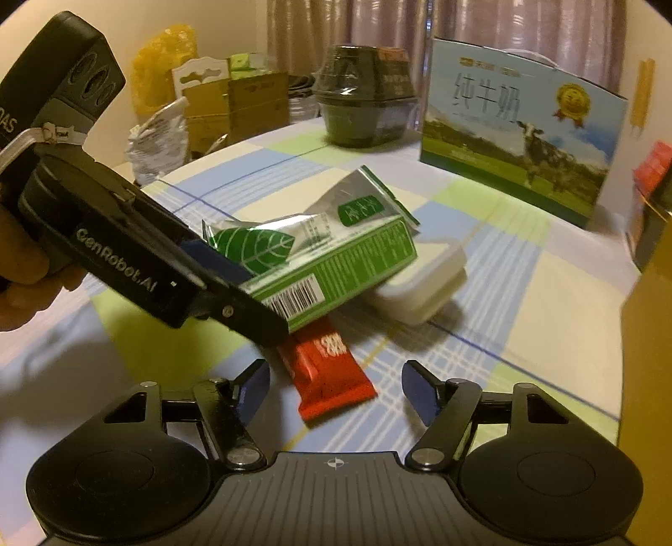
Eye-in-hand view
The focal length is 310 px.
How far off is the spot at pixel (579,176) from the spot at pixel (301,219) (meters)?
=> Somewhere around 0.354 m.
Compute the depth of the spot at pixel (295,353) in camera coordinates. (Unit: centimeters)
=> Its depth is about 17.1 cm.
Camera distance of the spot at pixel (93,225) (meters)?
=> The camera is 0.072 m from the spot at pixel (93,225).
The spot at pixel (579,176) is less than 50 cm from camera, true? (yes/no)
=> Yes
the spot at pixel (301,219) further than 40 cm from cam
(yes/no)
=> No
